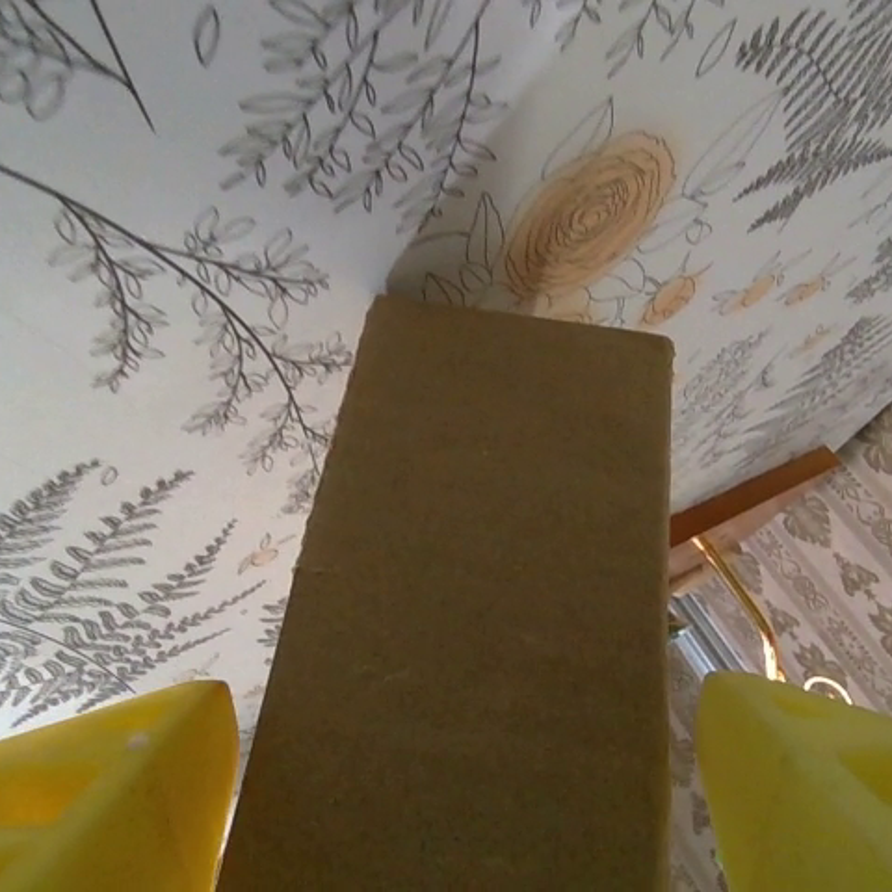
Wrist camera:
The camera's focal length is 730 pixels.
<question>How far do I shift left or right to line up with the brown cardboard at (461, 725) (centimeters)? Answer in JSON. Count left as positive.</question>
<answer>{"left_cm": 0.1}</answer>
